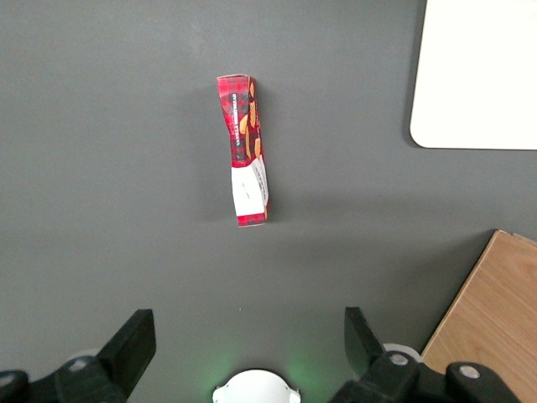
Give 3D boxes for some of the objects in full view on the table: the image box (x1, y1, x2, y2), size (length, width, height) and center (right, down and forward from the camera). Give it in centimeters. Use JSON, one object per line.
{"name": "red snack packet", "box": [217, 75, 268, 227], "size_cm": [21.0, 5.0, 10.6], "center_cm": [-3.2, -7.8, 50.1]}

